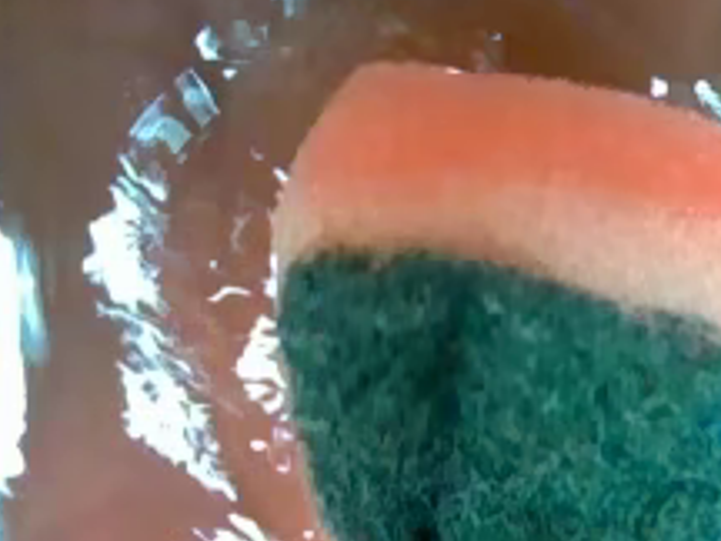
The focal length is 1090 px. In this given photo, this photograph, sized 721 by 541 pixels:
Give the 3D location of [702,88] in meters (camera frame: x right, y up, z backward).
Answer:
(0.039, 0.021, -0.119)

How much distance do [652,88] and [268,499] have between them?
80mm

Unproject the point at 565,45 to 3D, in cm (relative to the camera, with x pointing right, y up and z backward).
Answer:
(2.3, 2.5, -11.9)

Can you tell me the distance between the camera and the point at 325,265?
7.7 centimetres

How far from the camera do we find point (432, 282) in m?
0.074

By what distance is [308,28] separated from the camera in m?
0.122

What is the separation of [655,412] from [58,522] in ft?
0.386

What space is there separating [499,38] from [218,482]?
7.6 cm

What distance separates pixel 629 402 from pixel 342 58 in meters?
0.065

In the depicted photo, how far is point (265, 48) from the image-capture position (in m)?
0.124

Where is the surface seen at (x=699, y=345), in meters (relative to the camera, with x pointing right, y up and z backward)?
(0.022, -0.005, -0.069)

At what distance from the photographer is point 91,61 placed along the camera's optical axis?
5.02 inches

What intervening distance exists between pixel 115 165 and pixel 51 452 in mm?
47

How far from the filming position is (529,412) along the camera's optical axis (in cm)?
7.2

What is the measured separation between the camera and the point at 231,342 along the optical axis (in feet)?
0.478

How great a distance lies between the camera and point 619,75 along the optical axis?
120mm

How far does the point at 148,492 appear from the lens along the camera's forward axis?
161 mm

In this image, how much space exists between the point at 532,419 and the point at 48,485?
4.25 inches
